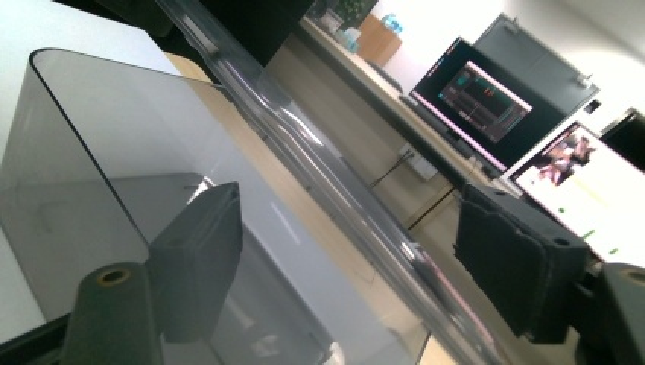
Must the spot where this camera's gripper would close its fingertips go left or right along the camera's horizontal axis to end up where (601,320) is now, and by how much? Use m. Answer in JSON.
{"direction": "right", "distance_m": 0.039}

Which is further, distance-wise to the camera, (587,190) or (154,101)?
(587,190)

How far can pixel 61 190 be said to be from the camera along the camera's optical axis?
5.83 inches

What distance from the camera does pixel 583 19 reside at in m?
3.14

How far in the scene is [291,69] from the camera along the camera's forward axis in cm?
159.1

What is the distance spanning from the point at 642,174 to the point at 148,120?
1722 millimetres

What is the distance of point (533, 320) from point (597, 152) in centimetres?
168.1

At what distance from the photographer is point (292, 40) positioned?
61.76 inches

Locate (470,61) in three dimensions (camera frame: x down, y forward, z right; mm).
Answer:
(-571, 1561, 707)

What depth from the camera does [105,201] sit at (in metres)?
0.13

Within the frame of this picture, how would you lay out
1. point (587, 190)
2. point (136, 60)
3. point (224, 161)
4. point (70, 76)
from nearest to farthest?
point (70, 76)
point (224, 161)
point (136, 60)
point (587, 190)

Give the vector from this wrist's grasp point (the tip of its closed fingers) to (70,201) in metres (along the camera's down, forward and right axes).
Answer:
(0.002, 0.033, -0.120)

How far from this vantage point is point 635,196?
1.29 m

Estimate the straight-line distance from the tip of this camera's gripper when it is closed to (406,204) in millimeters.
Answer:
1357

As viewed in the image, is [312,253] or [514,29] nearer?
[312,253]

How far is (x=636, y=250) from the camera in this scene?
1301 mm

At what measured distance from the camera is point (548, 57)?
3.27 meters

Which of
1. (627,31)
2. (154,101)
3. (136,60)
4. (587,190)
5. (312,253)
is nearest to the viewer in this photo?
(154,101)

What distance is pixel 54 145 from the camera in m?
0.15

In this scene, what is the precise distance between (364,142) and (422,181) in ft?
1.00

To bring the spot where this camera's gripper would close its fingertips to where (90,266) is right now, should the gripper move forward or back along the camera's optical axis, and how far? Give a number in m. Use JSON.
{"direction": "forward", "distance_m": 0.030}

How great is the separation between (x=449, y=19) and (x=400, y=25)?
0.53 m

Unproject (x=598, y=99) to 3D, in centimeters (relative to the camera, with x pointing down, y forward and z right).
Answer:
(-79.6, 317.3, 267.7)

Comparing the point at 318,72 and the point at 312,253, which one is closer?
the point at 312,253

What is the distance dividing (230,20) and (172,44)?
0.26 metres

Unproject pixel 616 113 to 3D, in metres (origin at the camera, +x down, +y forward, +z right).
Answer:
(-0.654, 3.130, 2.813)

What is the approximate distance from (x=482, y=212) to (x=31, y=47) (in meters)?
0.41
